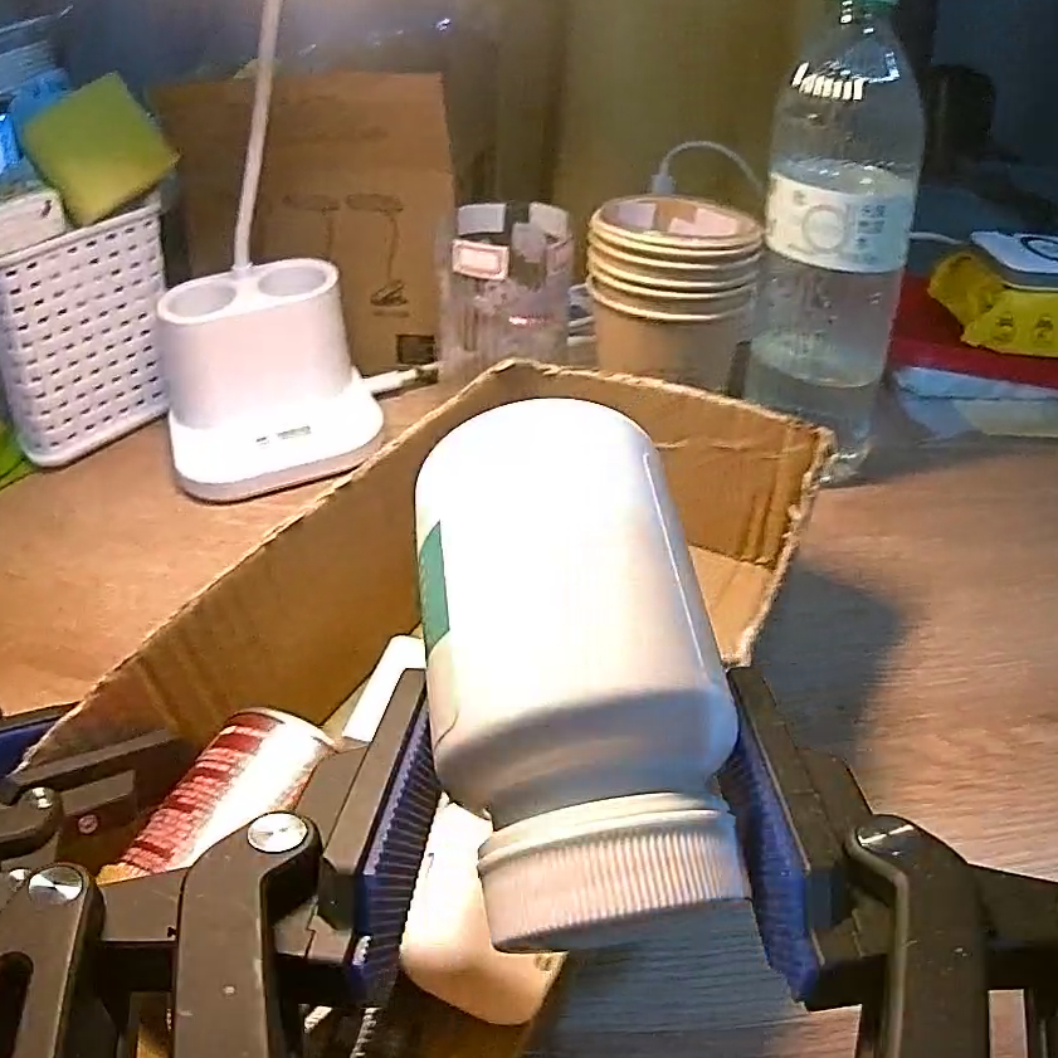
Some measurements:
Starting from the centre of the picture, which direction leads away from the cardboard box located at <307, 612>, right or left?
right

If you faced the camera, which of your ears, right or left, would be farther from the cardboard box located at <307, 612>?
left

